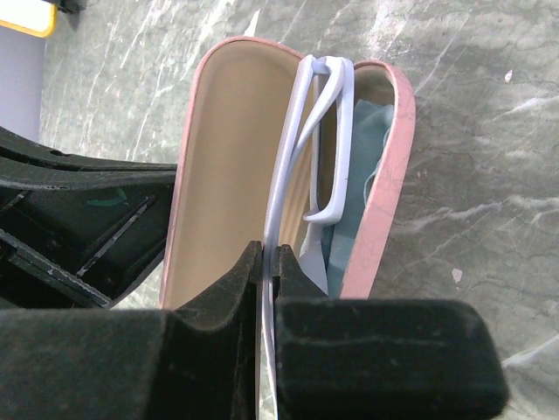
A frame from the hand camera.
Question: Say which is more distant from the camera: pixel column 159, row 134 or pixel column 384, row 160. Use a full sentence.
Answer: Comparing how far pixel column 159, row 134 and pixel column 384, row 160 are from the camera, the farther is pixel column 159, row 134.

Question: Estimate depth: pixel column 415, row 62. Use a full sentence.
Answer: In this image, the depth of pixel column 415, row 62 is roughly 143 mm.

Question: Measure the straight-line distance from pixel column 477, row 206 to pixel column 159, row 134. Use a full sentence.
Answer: The estimated distance from pixel column 159, row 134 to pixel column 477, row 206 is 253 mm.

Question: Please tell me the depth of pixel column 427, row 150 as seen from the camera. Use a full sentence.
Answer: Looking through the camera, pixel column 427, row 150 is about 141 mm away.

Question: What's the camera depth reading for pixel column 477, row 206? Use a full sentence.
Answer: In camera coordinates, pixel column 477, row 206 has a depth of 129 mm.

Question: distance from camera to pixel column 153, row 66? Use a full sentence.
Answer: Measured from the camera, pixel column 153, row 66 is 298 mm away.

